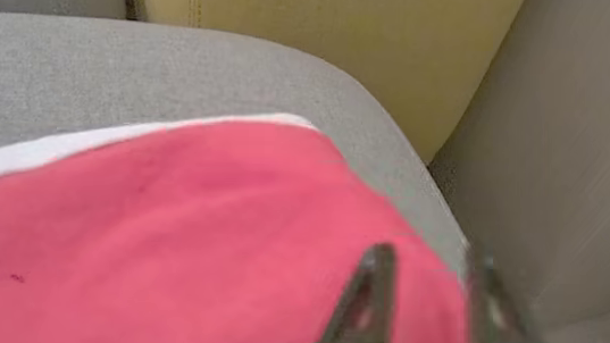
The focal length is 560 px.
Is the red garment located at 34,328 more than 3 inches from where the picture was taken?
Yes.
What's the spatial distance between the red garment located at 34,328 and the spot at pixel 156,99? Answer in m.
0.13 meters.
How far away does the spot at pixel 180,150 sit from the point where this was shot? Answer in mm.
230 millimeters.
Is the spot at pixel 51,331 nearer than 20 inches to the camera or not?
Yes.
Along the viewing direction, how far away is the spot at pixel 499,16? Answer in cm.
47 centimeters.
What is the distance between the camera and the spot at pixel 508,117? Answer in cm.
55 centimeters.
